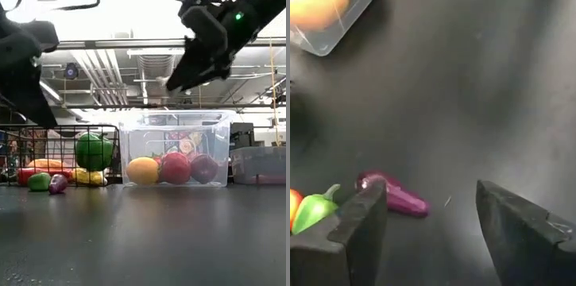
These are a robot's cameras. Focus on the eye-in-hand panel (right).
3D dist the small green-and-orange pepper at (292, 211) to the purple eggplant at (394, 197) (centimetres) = 7.4
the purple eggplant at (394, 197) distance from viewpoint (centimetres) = 18.6
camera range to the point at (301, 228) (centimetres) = 16.9
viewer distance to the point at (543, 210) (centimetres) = 8.0
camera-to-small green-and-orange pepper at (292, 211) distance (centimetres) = 17.5
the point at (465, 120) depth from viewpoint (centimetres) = 22.3
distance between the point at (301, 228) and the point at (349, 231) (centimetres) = 13.5
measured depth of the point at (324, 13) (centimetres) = 22.8
